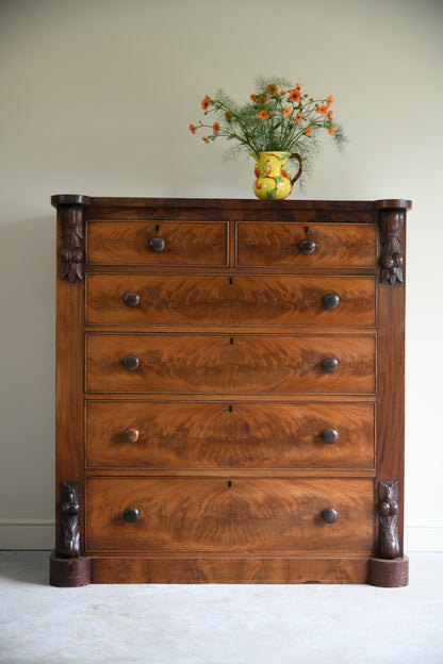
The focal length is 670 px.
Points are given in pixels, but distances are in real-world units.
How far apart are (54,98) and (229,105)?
2.61 ft

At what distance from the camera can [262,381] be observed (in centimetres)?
248

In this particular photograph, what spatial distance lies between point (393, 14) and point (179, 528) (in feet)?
8.08

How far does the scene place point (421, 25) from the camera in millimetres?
3072

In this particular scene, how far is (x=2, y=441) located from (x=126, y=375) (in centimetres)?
92

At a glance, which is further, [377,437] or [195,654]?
[377,437]

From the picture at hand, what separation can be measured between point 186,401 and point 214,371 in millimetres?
151

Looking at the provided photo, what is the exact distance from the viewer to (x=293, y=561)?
8.07ft

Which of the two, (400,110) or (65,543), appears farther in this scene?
(400,110)

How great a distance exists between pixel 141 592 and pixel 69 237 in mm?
1310

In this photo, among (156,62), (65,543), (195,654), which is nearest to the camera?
(195,654)

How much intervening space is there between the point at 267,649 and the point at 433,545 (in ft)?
4.39

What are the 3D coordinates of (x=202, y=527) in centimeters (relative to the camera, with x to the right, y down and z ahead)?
(-7, 72, 246)

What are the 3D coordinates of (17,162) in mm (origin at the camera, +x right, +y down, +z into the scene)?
(-926, -771, 3027)

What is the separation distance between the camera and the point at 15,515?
3.03 meters

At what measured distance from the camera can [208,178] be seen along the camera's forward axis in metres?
3.05

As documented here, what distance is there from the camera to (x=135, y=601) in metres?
2.32

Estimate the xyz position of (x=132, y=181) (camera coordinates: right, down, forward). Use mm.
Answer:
(-406, -688, 3043)

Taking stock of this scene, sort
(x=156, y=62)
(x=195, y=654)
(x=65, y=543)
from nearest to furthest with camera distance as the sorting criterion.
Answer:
(x=195, y=654) < (x=65, y=543) < (x=156, y=62)

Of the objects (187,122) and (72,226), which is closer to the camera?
(72,226)

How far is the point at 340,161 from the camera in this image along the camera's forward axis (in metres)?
3.06

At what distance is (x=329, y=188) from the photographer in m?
3.06

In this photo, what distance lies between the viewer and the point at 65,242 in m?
2.44
